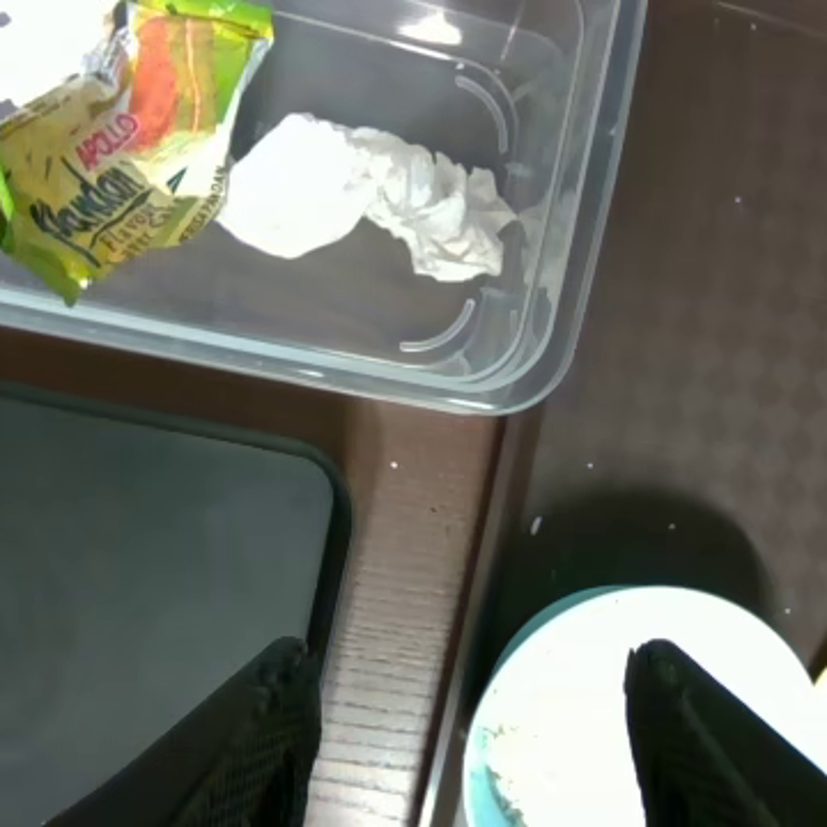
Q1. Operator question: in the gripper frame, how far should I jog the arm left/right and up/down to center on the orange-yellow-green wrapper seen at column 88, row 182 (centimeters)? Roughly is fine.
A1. Left: 11 cm, then up: 4 cm.

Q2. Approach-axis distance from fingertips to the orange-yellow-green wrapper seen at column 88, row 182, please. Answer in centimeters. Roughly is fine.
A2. 15 cm.

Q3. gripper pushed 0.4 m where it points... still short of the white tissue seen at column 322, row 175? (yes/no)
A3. No.

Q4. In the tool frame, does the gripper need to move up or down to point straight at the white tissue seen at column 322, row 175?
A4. Up.

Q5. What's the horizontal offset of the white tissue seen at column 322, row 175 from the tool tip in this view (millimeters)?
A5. Left: 47 mm.

